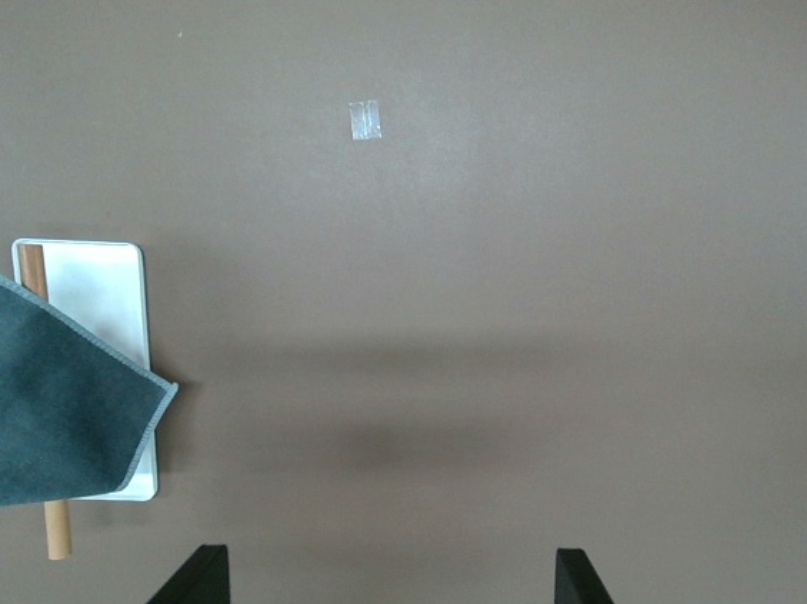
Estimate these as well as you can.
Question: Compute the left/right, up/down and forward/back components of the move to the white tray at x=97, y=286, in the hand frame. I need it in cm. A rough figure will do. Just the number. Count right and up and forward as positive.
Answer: (-28, 9, 32)

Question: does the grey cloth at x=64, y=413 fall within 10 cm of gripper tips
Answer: no

